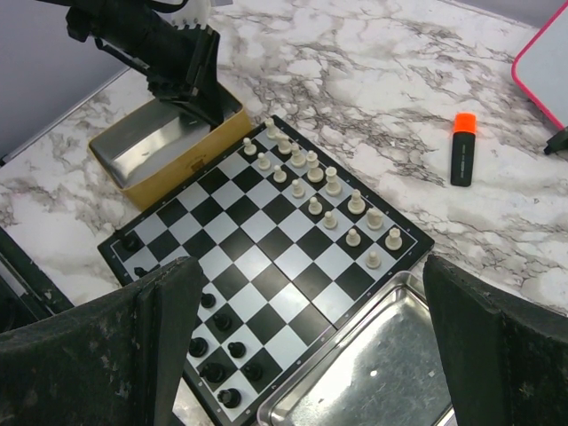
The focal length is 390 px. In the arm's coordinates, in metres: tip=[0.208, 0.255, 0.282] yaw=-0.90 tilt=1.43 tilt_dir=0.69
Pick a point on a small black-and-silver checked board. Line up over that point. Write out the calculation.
Small black-and-silver checked board: pixel (295, 281)
Going straight down, the gripper lands at: (348, 379)
Error right in the image ≈ -0.054 m
Error up in the image ≈ 0.095 m
Image right, in the arm's axes = (cos(yaw), sin(yaw)) = (cos(-0.90), sin(-0.90)) = (0.622, -0.783)
Image up, in the arm's axes = (-sin(yaw), cos(yaw)) = (0.783, 0.622)
Move = error right × image right + error up × image up = -0.054 × (0.622, -0.783) + 0.095 × (0.783, 0.622) = (0.041, 0.101) m
New position = tip + move = (0.208, 0.255) + (0.041, 0.101) = (0.249, 0.356) m
Length of the move = √(0.041² + 0.101²) = 0.109 m
Lined up already (within 0.02 m)? 0.109 ≥ 0.02, so no
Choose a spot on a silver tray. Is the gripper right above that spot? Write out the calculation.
Silver tray: pixel (370, 382)
Going straight down, the gripper lands at: (348, 379)
Error right in the image ≈ 0.020 m
Error up in the image ≈ -0.003 m
Image right, in the arm's axes = (cos(yaw), sin(yaw)) = (cos(-0.90), sin(-0.90)) = (0.622, -0.783)
Image up, in the arm's axes = (-sin(yaw), cos(yaw)) = (0.783, 0.622)
Move = error right × image right + error up × image up = 0.020 × (0.622, -0.783) + (-0.003) × (0.783, 0.622) = (0.010, -0.018) m
New position = tip + move = (0.208, 0.255) + (0.010, -0.018) = (0.218, 0.237) m
Length of the move = √(0.010² + (-0.018)²) = 0.021 m
Lined up (within 0.02 m)? 0.021 ≥ 0.02, so no
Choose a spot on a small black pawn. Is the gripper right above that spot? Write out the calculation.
Small black pawn: pixel (198, 352)
Going straight down, the gripper lands at: (348, 379)
Error right in the image ≈ -0.147 m
Error up in the image ≈ 0.024 m
Image right, in the arm's axes = (cos(yaw), sin(yaw)) = (cos(-0.90), sin(-0.90)) = (0.622, -0.783)
Image up, in the arm's axes = (-sin(yaw), cos(yaw)) = (0.783, 0.622)
Move = error right × image right + error up × image up = -0.147 × (0.622, -0.783) + 0.024 × (0.783, 0.622) = (-0.073, 0.130) m
New position = tip + move = (0.208, 0.255) + (-0.073, 0.130) = (0.135, 0.385) m
Length of the move = √((-0.073)² + 0.130²) = 0.149 m
Lined up (within 0.02 m)? 0.149 ≥ 0.02, so no
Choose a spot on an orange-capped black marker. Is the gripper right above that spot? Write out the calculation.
Orange-capped black marker: pixel (464, 128)
Going straight down, the gripper lands at: (348, 379)
Error right in the image ≈ 0.158 m
Error up in the image ≈ 0.289 m
Image right, in the arm's axes = (cos(yaw), sin(yaw)) = (cos(-0.90), sin(-0.90)) = (0.622, -0.783)
Image up, in the arm's axes = (-sin(yaw), cos(yaw)) = (0.783, 0.622)
Move = error right × image right + error up × image up = 0.158 × (0.622, -0.783) + 0.289 × (0.783, 0.622) = (0.325, 0.056) m
New position = tip + move = (0.208, 0.255) + (0.325, 0.056) = (0.533, 0.311) m
Length of the move = √(0.325² + 0.056²) = 0.330 m
Lined up (within 0.02 m)? 0.330 ≥ 0.02, so no
